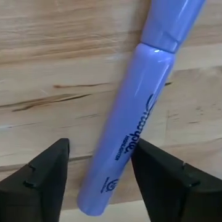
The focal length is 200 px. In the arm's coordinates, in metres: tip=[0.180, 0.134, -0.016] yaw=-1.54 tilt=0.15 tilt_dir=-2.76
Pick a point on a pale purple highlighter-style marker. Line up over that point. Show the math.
Pale purple highlighter-style marker: pixel (140, 105)
Going straight down, the gripper lands at: (102, 145)
Gap right in the image ~ 0.014 m
Gap up in the image ~ 0.030 m
Image right, in the arm's axes = (cos(yaw), sin(yaw)) = (cos(-1.54), sin(-1.54)) = (0.031, -1.000)
Image up, in the arm's axes = (-sin(yaw), cos(yaw)) = (1.000, 0.031)
Move = gap right * image right + gap up * image up = 0.014 * (0.031, -1.000) + 0.030 * (1.000, 0.031) = (0.030, -0.013) m
Target = tip + move = (0.180, 0.134) + (0.030, -0.013) = (0.210, 0.121) m
Length of the move = sqrt(0.030**2 + (-0.013)**2) = 0.033 m
Lined up already (within 0.02 m)? 0.033 >= 0.02, so no
